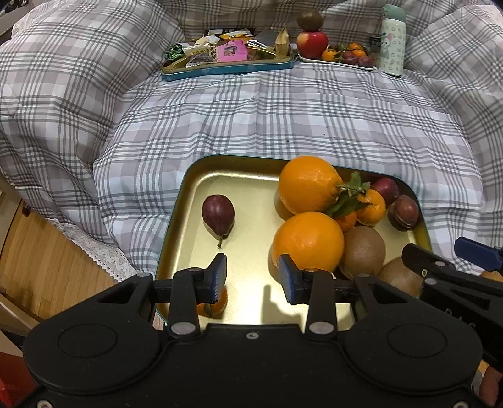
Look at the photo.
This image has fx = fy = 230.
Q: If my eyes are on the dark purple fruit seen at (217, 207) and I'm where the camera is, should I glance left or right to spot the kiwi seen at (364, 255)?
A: right
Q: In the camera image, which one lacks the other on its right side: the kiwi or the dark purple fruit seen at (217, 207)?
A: the kiwi
